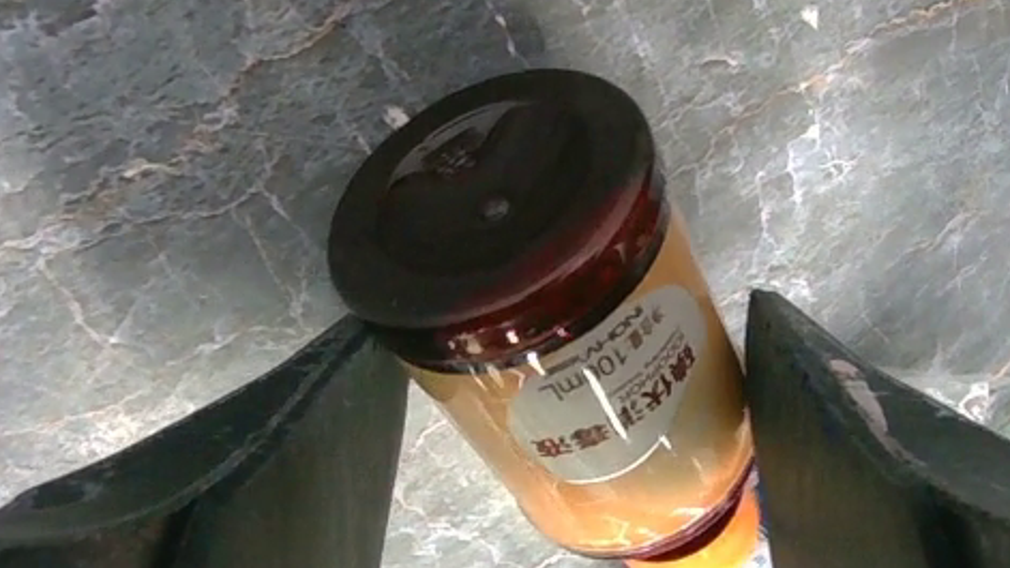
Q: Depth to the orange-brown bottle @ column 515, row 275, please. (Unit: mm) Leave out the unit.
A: 105
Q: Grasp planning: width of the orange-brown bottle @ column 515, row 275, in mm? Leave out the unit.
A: 38
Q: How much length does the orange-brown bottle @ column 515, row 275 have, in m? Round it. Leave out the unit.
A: 0.07
